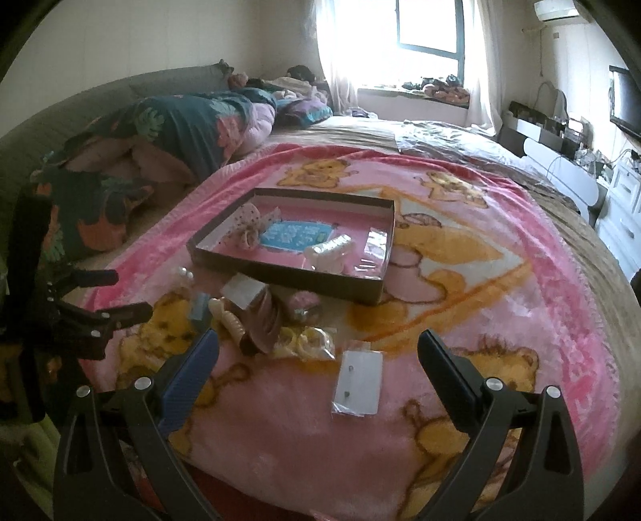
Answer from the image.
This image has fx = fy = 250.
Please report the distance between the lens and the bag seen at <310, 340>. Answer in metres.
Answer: 0.241 m.
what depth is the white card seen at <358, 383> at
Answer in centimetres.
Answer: 20.5 cm.
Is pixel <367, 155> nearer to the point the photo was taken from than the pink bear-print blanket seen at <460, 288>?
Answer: No.
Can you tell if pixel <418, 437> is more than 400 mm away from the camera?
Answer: No.
